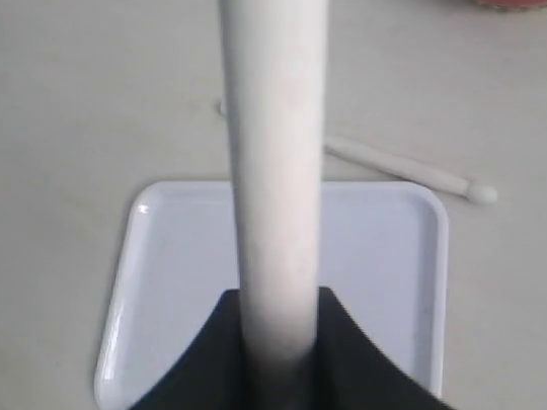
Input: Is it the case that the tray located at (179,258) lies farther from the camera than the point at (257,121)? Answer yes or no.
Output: Yes.
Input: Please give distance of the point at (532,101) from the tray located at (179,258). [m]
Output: It comes to 0.284 metres.
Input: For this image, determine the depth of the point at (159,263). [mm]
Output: It's roughly 418 millimetres from the lens.
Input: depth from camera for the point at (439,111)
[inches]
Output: I'd estimate 14.1 inches.
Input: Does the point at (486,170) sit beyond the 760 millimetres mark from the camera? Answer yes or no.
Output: No.
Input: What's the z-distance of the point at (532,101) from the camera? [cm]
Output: Around 33.7 centimetres.
